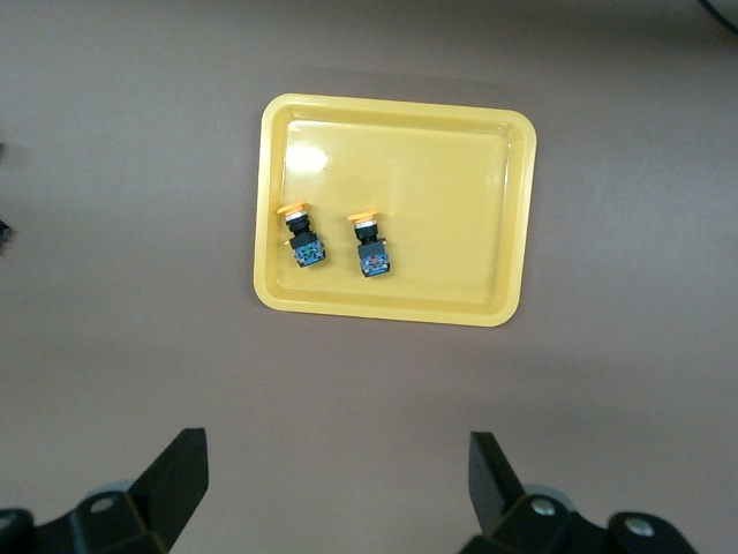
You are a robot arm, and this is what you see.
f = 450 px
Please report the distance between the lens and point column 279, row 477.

24 in

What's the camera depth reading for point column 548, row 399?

24 in

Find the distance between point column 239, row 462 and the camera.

24 in

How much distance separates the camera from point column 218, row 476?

24 in

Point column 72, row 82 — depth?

22 in

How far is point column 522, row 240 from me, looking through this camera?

22 in

